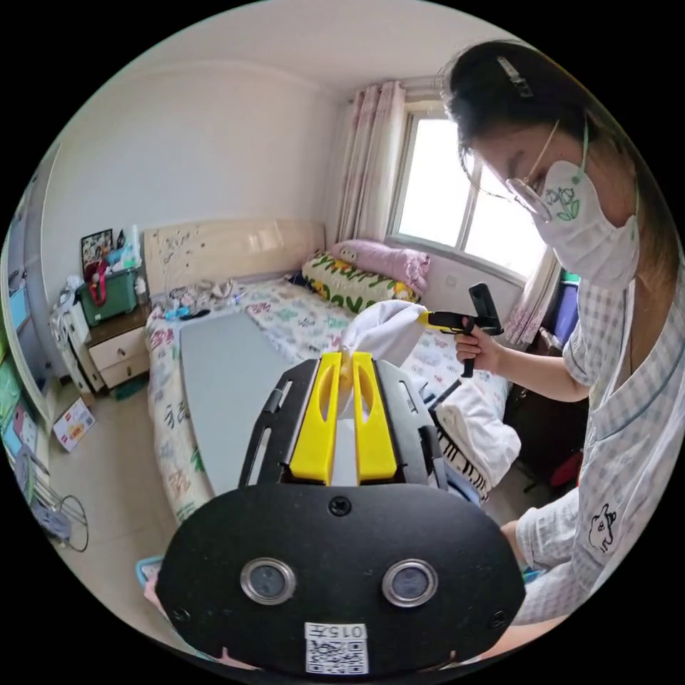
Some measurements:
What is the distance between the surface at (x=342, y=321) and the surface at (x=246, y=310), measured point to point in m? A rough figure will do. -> 0.8
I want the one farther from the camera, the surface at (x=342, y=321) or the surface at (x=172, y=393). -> surface at (x=342, y=321)
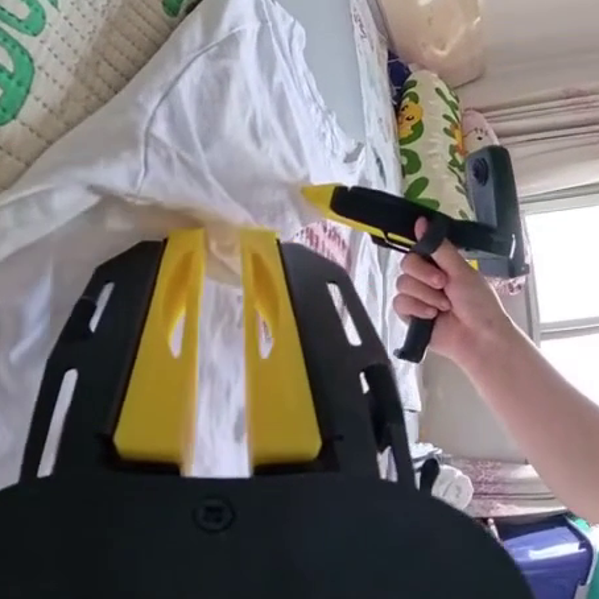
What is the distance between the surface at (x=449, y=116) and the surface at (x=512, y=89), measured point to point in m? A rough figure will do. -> 1.0
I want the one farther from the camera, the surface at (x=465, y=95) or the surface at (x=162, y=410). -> surface at (x=465, y=95)
